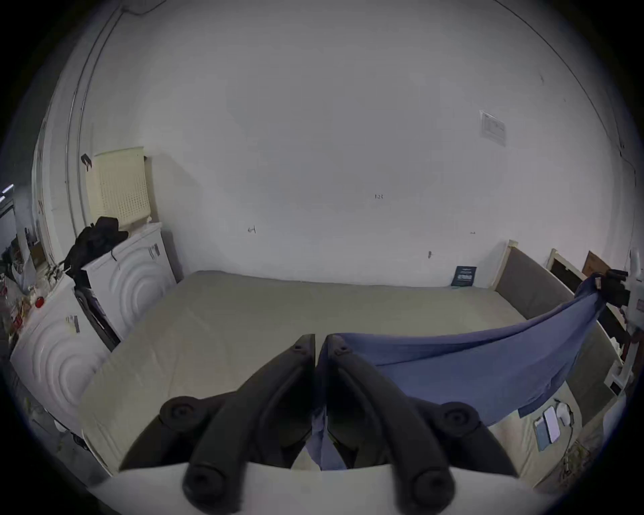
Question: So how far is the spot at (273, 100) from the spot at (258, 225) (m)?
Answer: 0.631

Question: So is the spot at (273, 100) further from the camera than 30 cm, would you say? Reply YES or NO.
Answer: YES

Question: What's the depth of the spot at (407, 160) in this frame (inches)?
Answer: 29.6

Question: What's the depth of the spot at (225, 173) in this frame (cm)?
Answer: 82.4

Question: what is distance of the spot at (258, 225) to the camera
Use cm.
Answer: 93.7

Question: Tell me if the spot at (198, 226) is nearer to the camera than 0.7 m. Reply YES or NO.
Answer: NO

